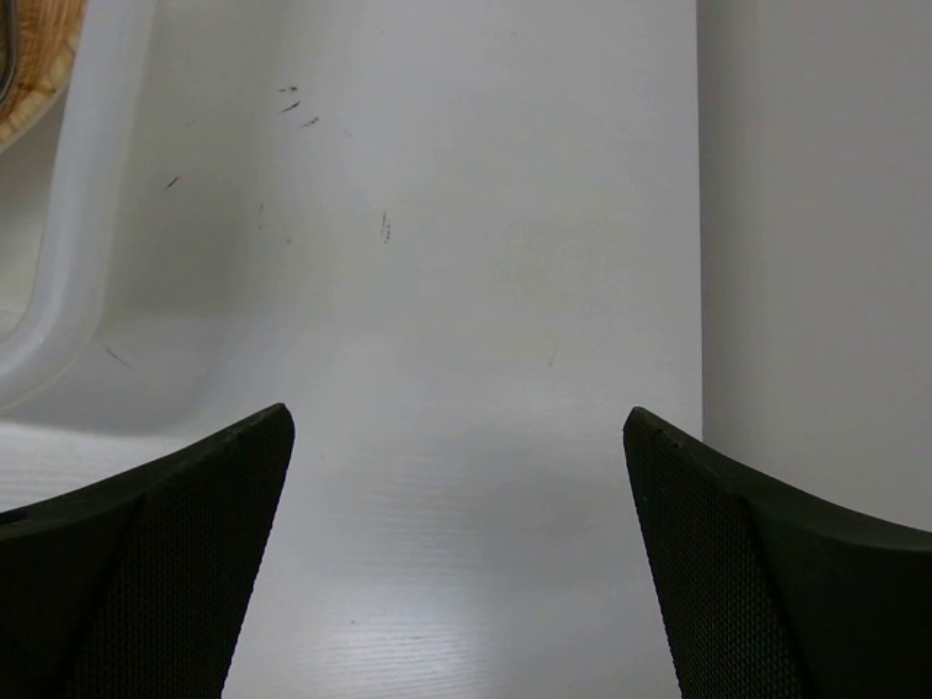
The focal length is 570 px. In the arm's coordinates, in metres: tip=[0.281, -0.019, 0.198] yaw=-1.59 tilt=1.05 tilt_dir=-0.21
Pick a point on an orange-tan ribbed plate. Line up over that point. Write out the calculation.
Orange-tan ribbed plate: at (50, 22)
Spot straight below the gripper: (367, 426)
Error right in the picture ≈ -0.162 m
Error up in the picture ≈ 0.191 m
Picture right, in the arm's axes = (cos(yaw), sin(yaw)) = (cos(-1.59), sin(-1.59)) = (-0.019, -1.000)
Picture up, in the arm's axes = (-sin(yaw), cos(yaw)) = (1.000, -0.019)
Move = error right * picture right + error up * picture up = -0.162 * (-0.019, -1.000) + 0.191 * (1.000, -0.019) = (0.194, 0.158) m
Goal = tip + move = (0.281, -0.019) + (0.194, 0.158) = (0.475, 0.139) m
Length of the move = sqrt(0.194^2 + 0.158^2) = 0.250 m
Lined up before the move (within 0.02 m)? 0.250 >= 0.02, so no
